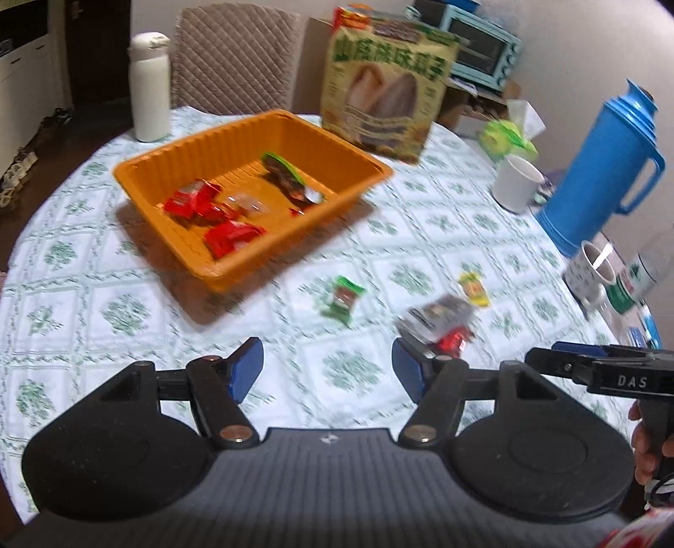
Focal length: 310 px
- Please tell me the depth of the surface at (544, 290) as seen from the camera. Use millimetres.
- The surface at (544, 290) sits about 390 mm away.
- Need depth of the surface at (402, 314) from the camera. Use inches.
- About 12 in.
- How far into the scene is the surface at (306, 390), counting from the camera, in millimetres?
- Estimated at 246 mm.
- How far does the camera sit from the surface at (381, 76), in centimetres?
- 42 cm, roughly.
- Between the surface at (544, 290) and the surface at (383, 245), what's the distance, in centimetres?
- Straight line: 27 cm.
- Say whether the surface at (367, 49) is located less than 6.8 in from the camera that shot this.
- no
